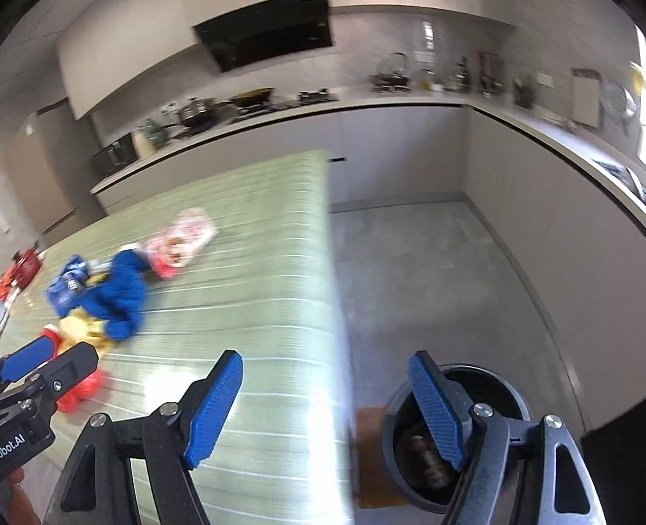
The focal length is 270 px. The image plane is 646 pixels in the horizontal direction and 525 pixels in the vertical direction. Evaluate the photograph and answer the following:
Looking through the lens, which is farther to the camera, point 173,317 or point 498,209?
point 498,209

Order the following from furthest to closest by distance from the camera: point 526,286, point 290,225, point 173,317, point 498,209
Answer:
1. point 498,209
2. point 526,286
3. point 290,225
4. point 173,317

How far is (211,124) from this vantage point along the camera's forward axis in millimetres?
1702

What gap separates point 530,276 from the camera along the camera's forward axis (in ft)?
3.684

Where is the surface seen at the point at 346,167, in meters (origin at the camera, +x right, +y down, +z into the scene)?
(0.153, -0.637, 1.724)

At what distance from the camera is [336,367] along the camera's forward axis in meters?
0.240

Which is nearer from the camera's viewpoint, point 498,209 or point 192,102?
point 498,209

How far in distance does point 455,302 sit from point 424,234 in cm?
55.7

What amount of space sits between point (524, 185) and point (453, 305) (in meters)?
0.735

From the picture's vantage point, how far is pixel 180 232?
1.165ft

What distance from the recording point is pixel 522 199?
1088 millimetres

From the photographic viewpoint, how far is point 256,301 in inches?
10.98

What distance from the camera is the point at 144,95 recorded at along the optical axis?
1645mm

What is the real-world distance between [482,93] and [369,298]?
1.926 meters

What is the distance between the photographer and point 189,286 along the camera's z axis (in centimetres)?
32.0

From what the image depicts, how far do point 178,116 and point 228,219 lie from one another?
6.035 feet

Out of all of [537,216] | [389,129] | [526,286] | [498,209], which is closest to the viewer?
[537,216]

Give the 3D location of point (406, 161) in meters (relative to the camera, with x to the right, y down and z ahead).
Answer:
(0.562, -0.693, 1.681)

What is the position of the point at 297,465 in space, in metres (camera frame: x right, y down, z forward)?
(-0.020, 0.150, 0.159)

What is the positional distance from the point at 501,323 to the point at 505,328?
0.032 metres

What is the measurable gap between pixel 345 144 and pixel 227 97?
1094mm

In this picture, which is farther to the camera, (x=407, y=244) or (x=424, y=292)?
(x=407, y=244)

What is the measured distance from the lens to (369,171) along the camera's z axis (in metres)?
1.745
